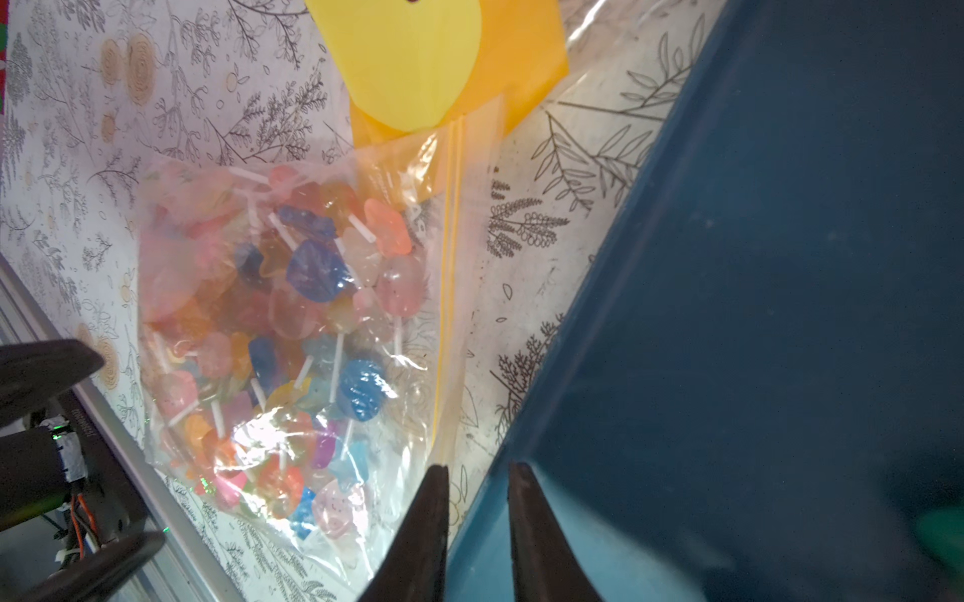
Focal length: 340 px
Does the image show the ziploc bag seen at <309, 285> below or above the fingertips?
Above.
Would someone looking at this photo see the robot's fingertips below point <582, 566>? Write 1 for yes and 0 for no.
0.
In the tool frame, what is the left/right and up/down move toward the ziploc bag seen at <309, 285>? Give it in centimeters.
6.8 centimeters left; 3.0 centimeters up.
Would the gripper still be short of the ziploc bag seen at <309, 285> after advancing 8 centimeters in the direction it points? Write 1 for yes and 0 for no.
0
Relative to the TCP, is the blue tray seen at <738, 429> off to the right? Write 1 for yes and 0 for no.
1
